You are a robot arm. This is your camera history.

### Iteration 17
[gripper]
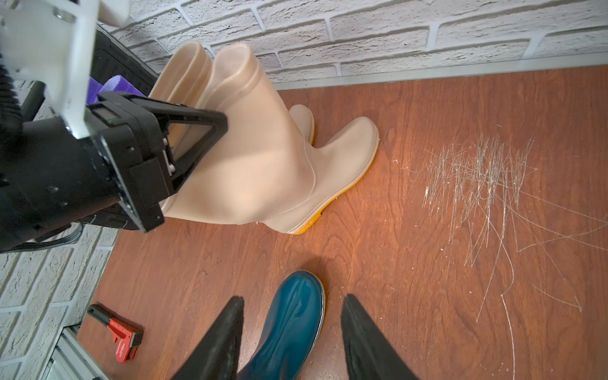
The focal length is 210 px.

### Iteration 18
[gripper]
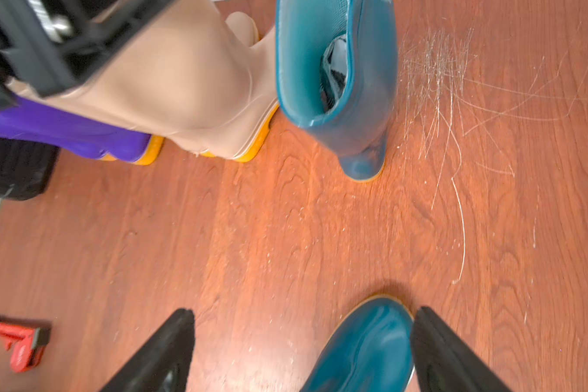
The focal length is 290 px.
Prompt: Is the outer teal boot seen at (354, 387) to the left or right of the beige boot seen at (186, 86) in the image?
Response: Right.

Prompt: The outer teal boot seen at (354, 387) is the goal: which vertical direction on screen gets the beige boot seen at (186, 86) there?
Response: Down.

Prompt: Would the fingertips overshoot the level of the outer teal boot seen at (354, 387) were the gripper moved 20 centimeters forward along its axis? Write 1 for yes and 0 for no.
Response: 1

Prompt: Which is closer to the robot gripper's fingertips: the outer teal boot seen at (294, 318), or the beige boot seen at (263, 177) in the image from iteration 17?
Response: The beige boot.

